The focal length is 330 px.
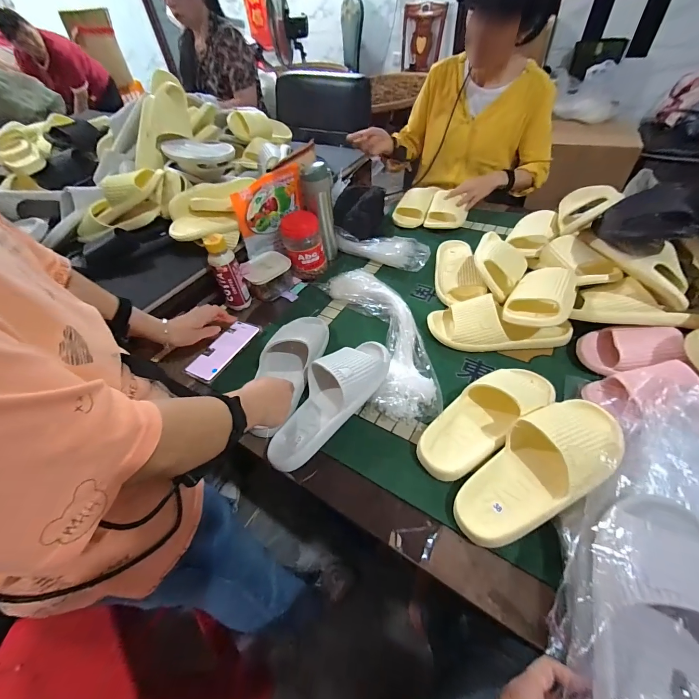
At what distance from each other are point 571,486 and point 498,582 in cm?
14.3

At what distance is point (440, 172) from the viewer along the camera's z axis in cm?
102.1

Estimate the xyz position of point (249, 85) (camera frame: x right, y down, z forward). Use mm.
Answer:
(-411, -1090, 1345)

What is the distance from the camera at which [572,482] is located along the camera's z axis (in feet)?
1.247

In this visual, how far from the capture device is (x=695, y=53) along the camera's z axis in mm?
1422

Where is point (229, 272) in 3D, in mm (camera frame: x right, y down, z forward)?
(-250, -161, 679)

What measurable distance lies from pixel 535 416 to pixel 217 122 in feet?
3.968

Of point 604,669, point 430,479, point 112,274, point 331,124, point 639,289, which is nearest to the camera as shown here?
point 604,669

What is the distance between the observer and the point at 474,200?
908 mm

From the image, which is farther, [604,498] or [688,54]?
[688,54]

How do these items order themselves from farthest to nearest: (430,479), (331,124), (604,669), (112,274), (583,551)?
(331,124)
(112,274)
(430,479)
(583,551)
(604,669)

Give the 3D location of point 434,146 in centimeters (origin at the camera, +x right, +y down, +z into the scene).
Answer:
(26.3, -62.6, 100.8)

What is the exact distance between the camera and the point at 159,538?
0.359m

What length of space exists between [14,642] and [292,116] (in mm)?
1740

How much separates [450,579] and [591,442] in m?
0.238

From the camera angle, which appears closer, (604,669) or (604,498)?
(604,669)

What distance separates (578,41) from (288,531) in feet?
7.932

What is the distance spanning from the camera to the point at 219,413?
0.357m

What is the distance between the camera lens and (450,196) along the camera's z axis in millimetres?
886

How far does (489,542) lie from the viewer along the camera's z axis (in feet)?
1.283

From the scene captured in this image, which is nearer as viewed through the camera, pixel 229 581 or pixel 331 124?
pixel 229 581

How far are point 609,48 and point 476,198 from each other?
1417 millimetres

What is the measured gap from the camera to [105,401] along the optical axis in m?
0.232
